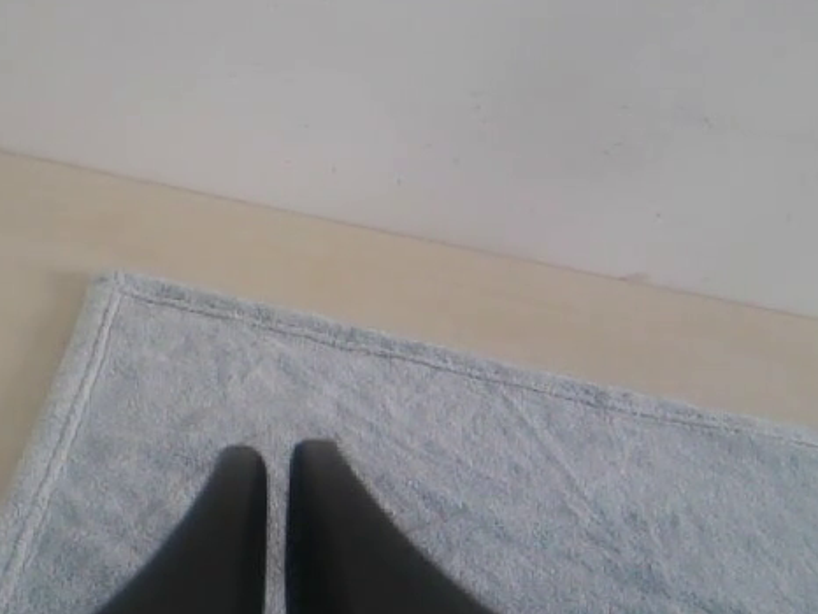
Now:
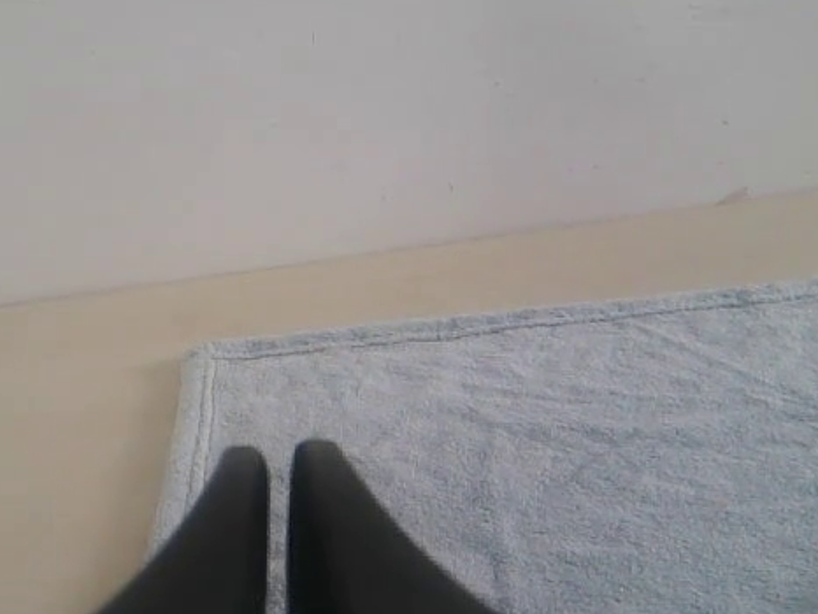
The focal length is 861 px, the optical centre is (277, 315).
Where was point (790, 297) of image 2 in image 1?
[637, 411]
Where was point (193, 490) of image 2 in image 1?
[64, 441]
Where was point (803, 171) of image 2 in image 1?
[701, 278]
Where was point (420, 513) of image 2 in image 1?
hidden
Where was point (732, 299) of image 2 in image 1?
[591, 397]
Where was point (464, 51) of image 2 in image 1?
[459, 70]
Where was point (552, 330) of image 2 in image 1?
[432, 373]
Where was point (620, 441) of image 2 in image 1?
[448, 514]
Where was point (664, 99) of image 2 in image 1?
[615, 177]
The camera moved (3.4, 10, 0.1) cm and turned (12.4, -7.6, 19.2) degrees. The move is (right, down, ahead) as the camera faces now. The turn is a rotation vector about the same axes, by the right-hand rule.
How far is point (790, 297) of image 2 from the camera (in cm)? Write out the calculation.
Same point in image 1: (637, 411)
Lens distortion: small
Without the rotation = (637, 411) rotated by (-12.4, 7.6, -19.2) degrees = (840, 457)
Shift in y = 457 - 297 = 160 px
Pixels from centre = 457 - 315 = 142 px
Depth = (focal length * move down - pixels from centre * move ahead) / shift = (861 * 10 - 142 * 0.1) / 160 = (8610 - 14.2) / 160 = 8595.8 / 160 = 53.7 cm
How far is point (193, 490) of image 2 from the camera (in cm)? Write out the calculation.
Same point in image 1: (64, 441)
Lens distortion: small
Without the rotation = (64, 441) rotated by (-12.4, 7.6, -19.2) degrees = (258, 681)
Shift in y = 681 - 490 = 191 px
Pixels from centre = 681 - 315 = 366 px
Depth = (focal length * move down - pixels from centre * move ahead) / shift = (861 * 10 - 366 * 0.1) / 191 = (8610 - 36.6) / 191 = 8573.4 / 191 = 44.9 cm
